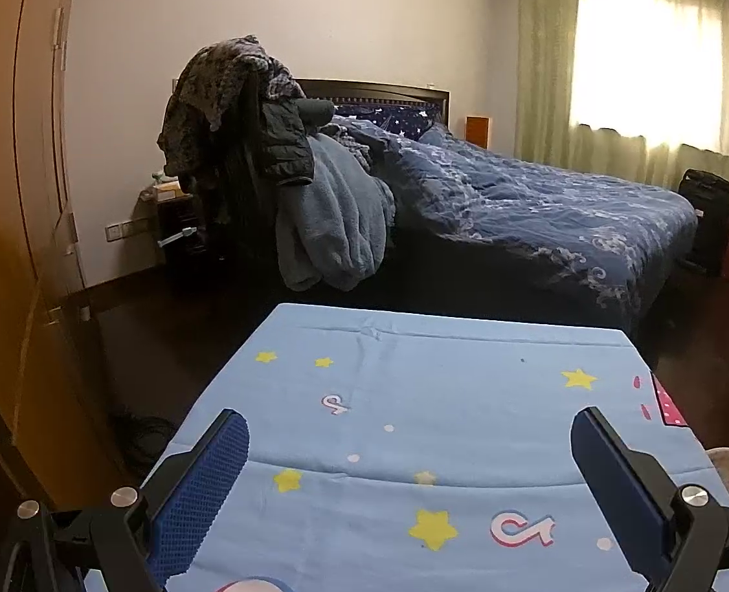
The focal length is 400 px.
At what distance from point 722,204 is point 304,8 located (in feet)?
10.406

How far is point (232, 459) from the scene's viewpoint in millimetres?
104

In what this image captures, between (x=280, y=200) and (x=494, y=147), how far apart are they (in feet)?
10.654

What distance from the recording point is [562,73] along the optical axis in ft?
9.107

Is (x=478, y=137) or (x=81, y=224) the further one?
(x=478, y=137)

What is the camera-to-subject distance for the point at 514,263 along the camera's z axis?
0.837 metres

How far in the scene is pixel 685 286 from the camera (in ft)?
6.407

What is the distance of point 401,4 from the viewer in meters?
2.458

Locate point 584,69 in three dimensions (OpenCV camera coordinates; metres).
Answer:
(1.838, -1.984, 2.625)

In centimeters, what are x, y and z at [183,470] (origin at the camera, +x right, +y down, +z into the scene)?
(-4.4, 4.1, 8.2)

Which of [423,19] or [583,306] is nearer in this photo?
[583,306]

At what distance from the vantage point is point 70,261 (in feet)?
4.071

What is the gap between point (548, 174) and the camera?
1.919 m

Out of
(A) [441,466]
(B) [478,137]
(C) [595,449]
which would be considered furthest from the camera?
(B) [478,137]

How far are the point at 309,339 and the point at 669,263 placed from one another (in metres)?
1.204

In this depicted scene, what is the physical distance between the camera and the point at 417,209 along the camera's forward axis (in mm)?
1017

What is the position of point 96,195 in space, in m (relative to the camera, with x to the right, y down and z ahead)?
(-1.434, -0.523, 1.706)

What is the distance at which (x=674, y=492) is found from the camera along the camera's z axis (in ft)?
0.197

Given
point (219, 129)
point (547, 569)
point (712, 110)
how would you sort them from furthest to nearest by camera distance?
point (712, 110) → point (219, 129) → point (547, 569)

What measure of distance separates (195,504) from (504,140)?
3.949m

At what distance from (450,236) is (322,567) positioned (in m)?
0.831

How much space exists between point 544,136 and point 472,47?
3.515 ft

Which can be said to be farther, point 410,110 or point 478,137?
point 478,137
